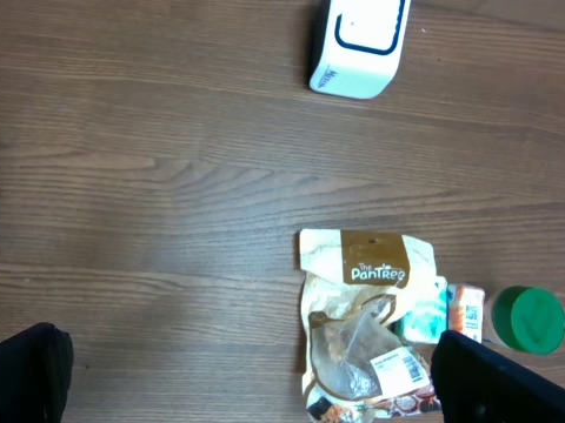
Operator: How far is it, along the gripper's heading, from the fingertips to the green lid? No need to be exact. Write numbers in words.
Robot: twenty-three centimetres
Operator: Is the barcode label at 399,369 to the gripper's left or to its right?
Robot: right
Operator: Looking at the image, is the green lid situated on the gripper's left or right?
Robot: right
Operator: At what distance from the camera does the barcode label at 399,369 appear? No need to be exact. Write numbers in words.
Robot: thirty-seven centimetres
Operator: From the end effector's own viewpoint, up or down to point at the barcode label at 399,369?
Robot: down
